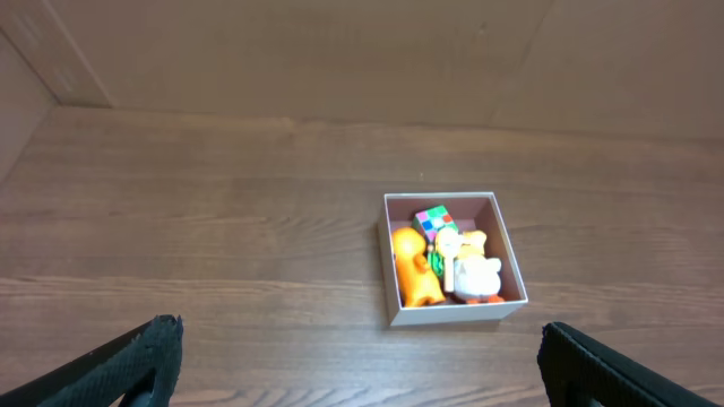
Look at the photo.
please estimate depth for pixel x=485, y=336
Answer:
58.7 cm.
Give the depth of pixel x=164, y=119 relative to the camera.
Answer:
It's about 76.3 cm away.
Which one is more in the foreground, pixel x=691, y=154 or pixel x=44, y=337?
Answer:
It's pixel x=44, y=337.
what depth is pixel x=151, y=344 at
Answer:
Pixel x=151, y=344 sits about 8.2 cm away.
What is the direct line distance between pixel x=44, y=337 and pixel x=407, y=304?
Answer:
Around 52.8 cm, point to point.
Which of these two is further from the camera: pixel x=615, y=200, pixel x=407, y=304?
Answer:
pixel x=615, y=200
